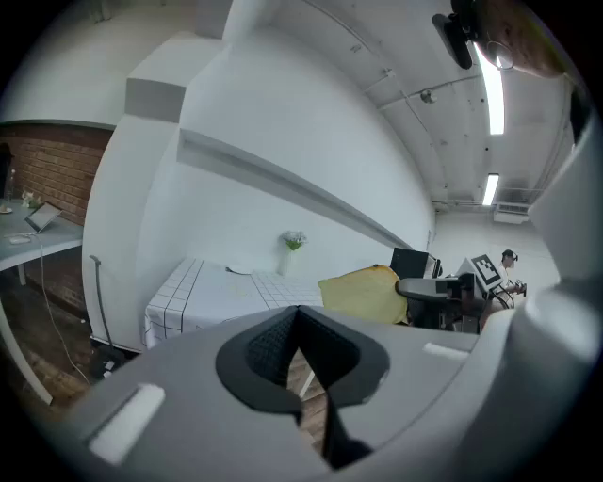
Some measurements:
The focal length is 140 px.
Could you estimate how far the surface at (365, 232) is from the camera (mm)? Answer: about 1643 millimeters
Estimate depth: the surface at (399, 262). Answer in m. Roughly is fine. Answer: about 1.24 meters
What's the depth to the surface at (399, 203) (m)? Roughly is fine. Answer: about 1.88 meters
